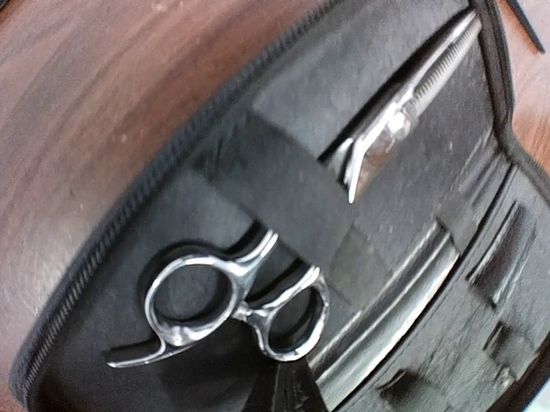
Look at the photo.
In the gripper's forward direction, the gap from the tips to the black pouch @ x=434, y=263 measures 3.0 cm.
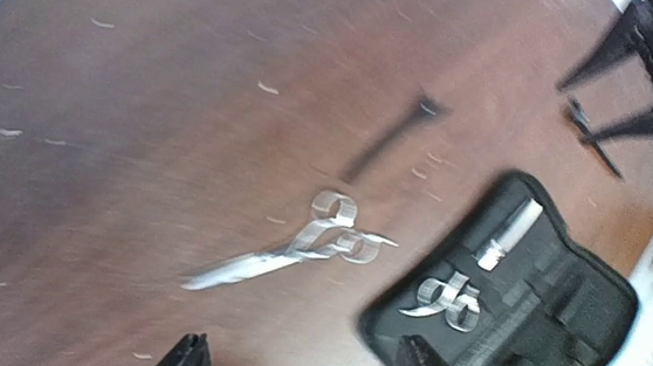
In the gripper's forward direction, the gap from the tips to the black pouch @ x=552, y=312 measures 14.6 cm.
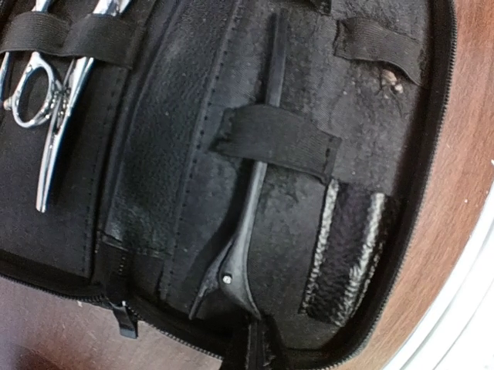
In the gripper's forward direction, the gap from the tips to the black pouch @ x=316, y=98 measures 2.9 cm.
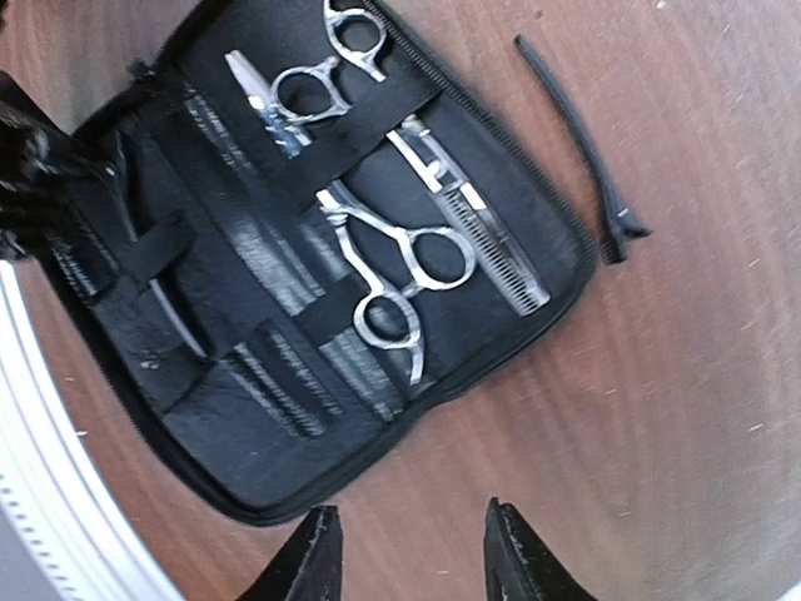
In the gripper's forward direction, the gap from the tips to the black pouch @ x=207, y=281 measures 9.9 cm.
